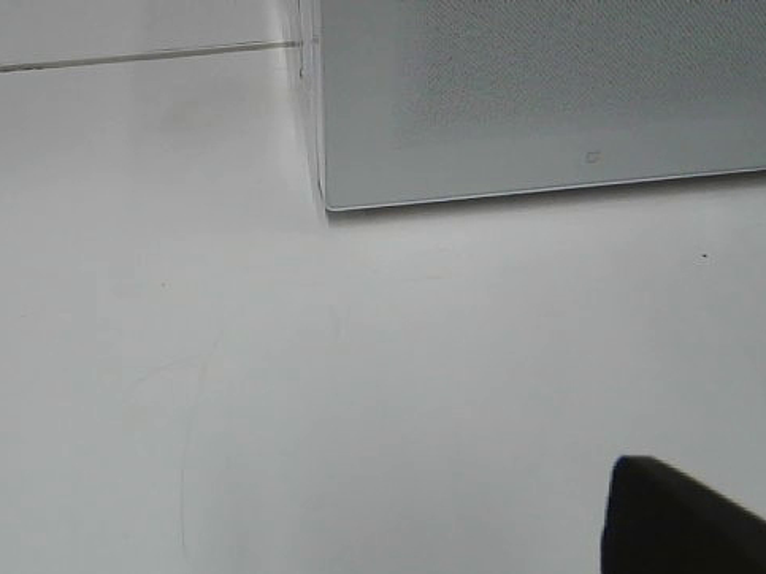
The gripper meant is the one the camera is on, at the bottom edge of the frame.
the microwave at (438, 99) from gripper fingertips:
40 cm
